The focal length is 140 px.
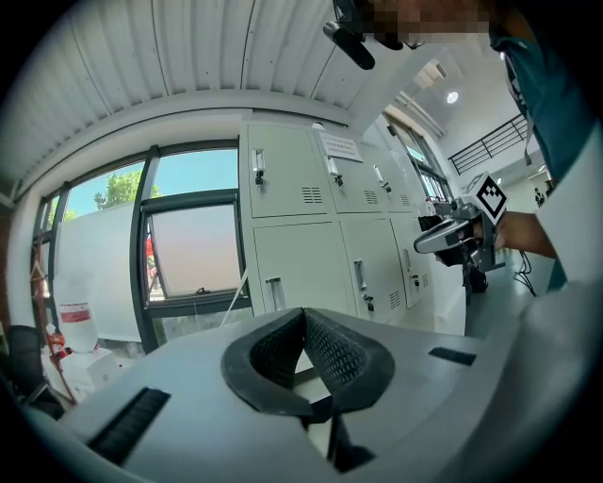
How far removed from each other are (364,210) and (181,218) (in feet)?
4.699

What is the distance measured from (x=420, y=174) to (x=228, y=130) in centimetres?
380.2

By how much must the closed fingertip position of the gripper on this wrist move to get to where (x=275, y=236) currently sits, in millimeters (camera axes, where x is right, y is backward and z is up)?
(-86, -311, 64)

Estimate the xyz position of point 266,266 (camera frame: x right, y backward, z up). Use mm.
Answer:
(-101, -393, -76)

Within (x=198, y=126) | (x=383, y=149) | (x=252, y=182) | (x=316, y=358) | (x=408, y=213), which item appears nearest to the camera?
(x=316, y=358)

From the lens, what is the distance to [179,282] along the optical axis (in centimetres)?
95.6

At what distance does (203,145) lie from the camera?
3.890ft

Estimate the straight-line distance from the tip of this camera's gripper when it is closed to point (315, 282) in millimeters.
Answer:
329

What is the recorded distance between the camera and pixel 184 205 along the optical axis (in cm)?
102.6

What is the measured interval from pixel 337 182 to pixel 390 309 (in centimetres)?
57.2

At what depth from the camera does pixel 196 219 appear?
109.5cm

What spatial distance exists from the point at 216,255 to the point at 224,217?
0.344 metres

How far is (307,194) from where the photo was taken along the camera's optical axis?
1.603 feet

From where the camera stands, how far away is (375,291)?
49.3 centimetres

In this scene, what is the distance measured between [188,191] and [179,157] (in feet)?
1.657

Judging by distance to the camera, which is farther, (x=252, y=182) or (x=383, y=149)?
(x=383, y=149)

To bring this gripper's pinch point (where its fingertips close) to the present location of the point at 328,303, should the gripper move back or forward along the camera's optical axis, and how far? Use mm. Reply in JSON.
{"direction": "forward", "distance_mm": 316}

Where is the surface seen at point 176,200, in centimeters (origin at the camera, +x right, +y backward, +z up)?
(-109.3, -98.2, 34.3)

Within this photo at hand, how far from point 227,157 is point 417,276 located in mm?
1844

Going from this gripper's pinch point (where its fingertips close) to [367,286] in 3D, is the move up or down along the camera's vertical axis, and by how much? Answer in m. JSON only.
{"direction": "down", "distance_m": 0.120}

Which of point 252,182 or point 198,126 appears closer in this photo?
point 252,182

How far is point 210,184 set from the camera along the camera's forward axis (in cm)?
116.0

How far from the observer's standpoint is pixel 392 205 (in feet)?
2.119

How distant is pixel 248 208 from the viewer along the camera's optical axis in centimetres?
41.2

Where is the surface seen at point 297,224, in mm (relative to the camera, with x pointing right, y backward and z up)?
(-14, -452, 50)

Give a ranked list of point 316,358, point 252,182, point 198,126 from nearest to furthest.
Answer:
point 316,358, point 252,182, point 198,126

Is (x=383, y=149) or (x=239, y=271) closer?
(x=383, y=149)
